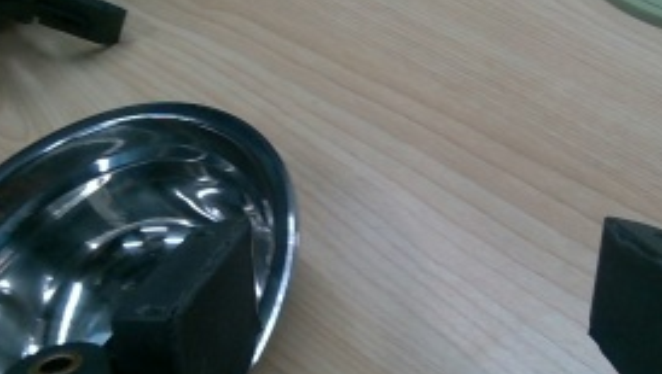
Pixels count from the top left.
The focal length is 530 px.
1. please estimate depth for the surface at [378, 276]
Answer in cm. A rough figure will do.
18
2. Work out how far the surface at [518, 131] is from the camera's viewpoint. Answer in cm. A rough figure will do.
20
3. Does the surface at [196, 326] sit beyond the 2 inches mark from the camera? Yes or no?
yes
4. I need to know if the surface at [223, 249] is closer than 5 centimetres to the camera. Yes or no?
no
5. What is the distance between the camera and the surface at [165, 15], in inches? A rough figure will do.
13
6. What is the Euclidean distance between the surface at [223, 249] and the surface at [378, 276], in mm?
103
